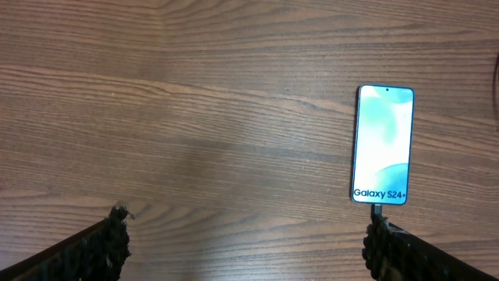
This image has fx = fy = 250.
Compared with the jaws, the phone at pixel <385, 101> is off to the right.
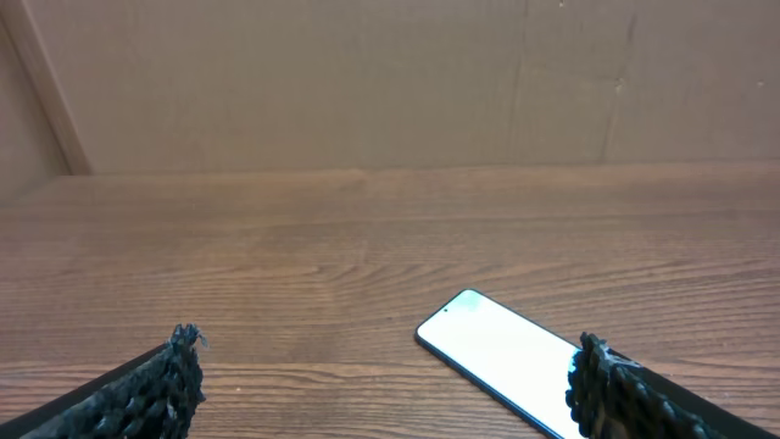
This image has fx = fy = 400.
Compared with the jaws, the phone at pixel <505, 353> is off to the right.
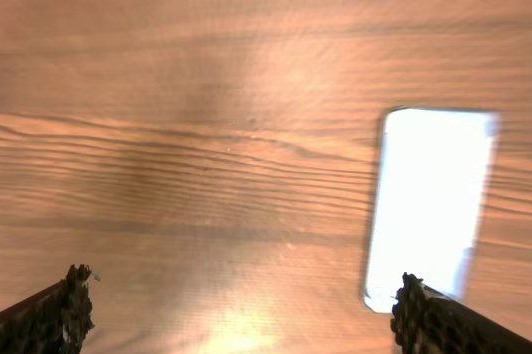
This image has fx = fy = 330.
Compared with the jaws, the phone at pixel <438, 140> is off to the right.
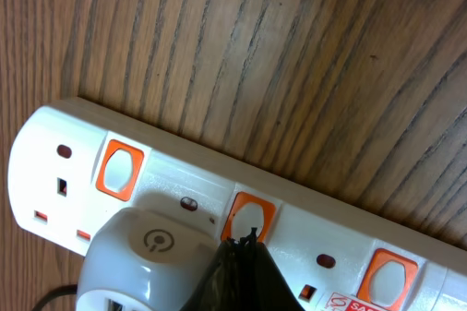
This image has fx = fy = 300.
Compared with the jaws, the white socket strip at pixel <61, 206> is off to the left.
